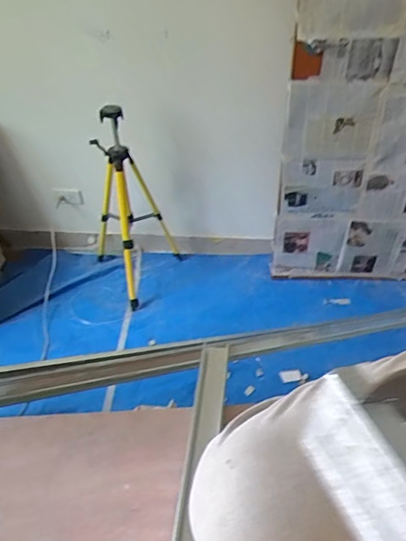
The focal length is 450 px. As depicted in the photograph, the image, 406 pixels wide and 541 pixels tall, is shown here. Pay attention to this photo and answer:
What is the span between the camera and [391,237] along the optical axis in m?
1.893

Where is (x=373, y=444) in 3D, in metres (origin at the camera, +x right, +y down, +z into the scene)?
(0.072, 0.074, 0.186)

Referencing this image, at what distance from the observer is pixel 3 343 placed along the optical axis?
182.4 cm

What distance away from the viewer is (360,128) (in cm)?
158.7

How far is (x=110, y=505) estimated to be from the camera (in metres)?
0.664

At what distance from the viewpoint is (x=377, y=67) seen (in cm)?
143.8

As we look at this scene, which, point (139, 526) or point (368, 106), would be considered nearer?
point (139, 526)

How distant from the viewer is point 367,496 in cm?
19.2

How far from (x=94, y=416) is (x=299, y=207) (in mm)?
1291

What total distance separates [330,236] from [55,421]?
4.740 feet

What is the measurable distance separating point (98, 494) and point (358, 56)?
1399 millimetres

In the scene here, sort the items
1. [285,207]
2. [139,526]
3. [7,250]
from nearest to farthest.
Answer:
[139,526] < [285,207] < [7,250]

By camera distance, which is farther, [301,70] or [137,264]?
[137,264]

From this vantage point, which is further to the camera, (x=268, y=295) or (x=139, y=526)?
(x=268, y=295)

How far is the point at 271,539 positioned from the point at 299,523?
0.018 meters

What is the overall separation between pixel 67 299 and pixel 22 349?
11.94 inches

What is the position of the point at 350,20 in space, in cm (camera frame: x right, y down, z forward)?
(43.7, -73.9, 134.5)

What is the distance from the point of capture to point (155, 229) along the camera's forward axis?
2109 mm

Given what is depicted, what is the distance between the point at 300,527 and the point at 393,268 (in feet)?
6.448

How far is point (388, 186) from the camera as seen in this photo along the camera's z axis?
174.4cm

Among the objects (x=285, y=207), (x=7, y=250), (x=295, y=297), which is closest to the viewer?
(x=285, y=207)

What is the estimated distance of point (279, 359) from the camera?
66.74 inches

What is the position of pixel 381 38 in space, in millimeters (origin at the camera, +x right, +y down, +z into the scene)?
(545, -706, 1376)
